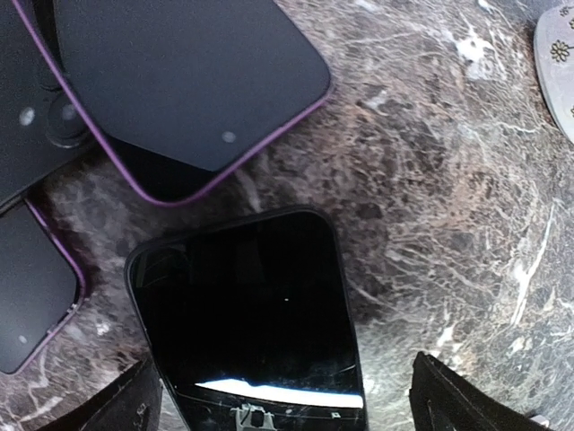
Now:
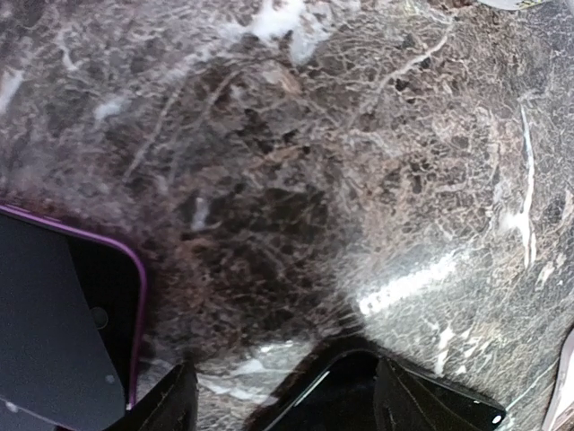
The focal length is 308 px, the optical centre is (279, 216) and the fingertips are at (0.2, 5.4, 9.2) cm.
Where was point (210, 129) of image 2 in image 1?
[412, 65]
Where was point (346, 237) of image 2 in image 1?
[442, 188]
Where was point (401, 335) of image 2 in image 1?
[426, 302]
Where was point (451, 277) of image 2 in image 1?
[474, 280]
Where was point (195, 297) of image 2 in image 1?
[331, 147]
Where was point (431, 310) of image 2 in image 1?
[452, 297]
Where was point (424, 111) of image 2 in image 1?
[509, 156]
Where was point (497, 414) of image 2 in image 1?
out of view
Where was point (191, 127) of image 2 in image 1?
[404, 54]
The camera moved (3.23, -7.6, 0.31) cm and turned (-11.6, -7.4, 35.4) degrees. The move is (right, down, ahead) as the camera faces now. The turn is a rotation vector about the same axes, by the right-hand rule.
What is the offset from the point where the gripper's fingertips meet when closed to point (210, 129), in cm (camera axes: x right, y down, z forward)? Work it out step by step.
Match in image 1: (412, 65)
Lens distortion: too large to triangulate
Depth by eye: about 7.8 cm
Right of the camera = (x - centre x) * depth / focal length = (210 - 279) * 7.8 / 308 = -1.7 cm
Down from the camera = (y - centre y) * depth / focal length = (129 - 216) * 7.8 / 308 = -2.2 cm
From the fingertips = (right, down, depth) - fingertips = (-1.7, -2.2, 7.8) - (0.2, 5.4, 9.2) = (-1.9, -7.6, -1.4) cm
Between the fingers? no
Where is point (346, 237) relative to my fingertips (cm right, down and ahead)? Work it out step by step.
Match in image 1: (442, 188)
Lens distortion: noticeable, but triangulation still works here
Without the rotation = (442, 188) rotated by (11.6, 7.4, -35.4) degrees = (434, 3)
Parallax in y = 3 - 237 = -234 px
Pixels from centre = 3 - 216 = -213 px
Depth = (focal length * move down - pixels from centre * move ahead) / parallax = (308 * (-7.6) - (-213) * 0.31) / (-234) = (-2340.8 - (-66.03)) / (-234) = -2274.77 / (-234) = 9.7 cm
Right of the camera = (x - centre x) * depth / focal length = (346 - 279) * 9.7 / 308 = 2.1 cm
Down from the camera = (y - centre y) * depth / focal length = (237 - 216) * 9.7 / 308 = 0.7 cm
From the fingertips = (right, down, depth) - fingertips = (2.1, 0.7, 9.7) - (0.2, 5.4, 9.2) = (1.9, -4.7, 0.5) cm
Between the fingers? no
